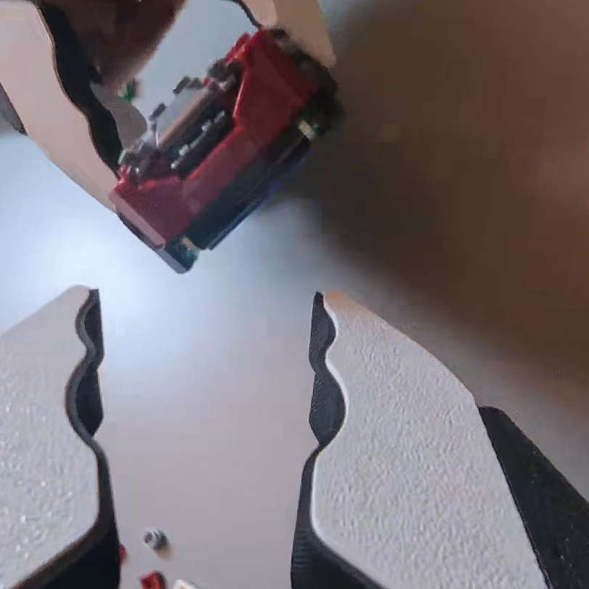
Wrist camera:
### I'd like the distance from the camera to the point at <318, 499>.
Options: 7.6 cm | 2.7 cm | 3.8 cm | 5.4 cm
7.6 cm

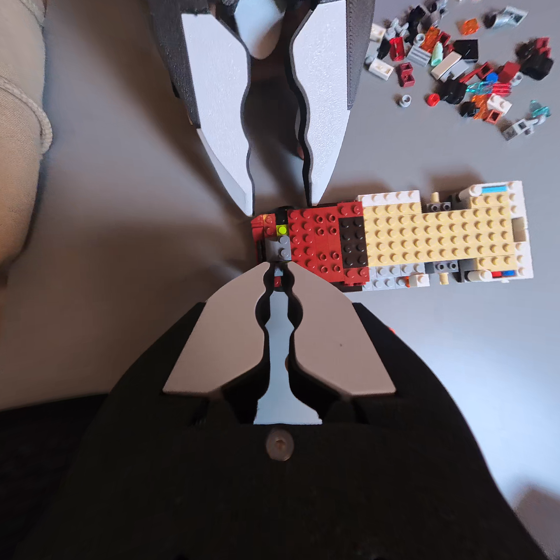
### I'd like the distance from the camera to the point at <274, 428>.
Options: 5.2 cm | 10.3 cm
5.2 cm

